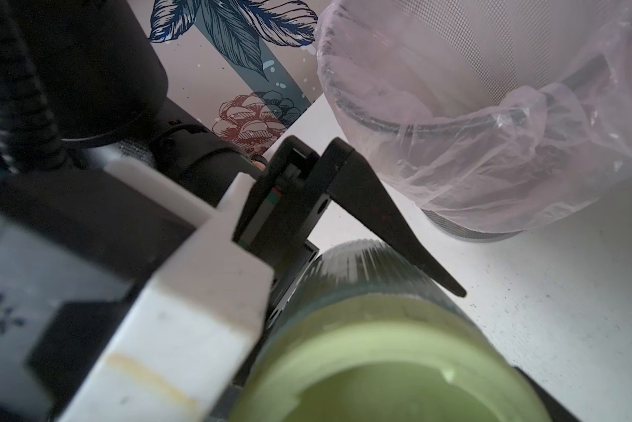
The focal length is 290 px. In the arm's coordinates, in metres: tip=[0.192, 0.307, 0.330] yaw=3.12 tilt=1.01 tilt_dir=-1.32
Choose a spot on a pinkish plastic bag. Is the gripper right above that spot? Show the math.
Pinkish plastic bag: pixel (491, 62)
Where the gripper would land: (354, 381)
Offset right in the image ≈ 0.105 m
Offset up in the image ≈ 0.331 m
Image right, in the arm's axes = (cos(yaw), sin(yaw)) = (cos(3.12), sin(3.12)) = (-1.000, 0.022)
Image up, in the arm's axes = (-sin(yaw), cos(yaw)) = (-0.022, -1.000)
Move = offset right × image right + offset up × image up = 0.105 × (-1.000, 0.022) + 0.331 × (-0.022, -1.000) = (-0.112, -0.329) m
New position = tip + move = (0.192, 0.307) + (-0.112, -0.329) = (0.080, -0.022) m
Distance to move = √((-0.112)² + (-0.329)²) = 0.348 m
Lined up (within 0.02 m)? 0.348 ≥ 0.02, so no
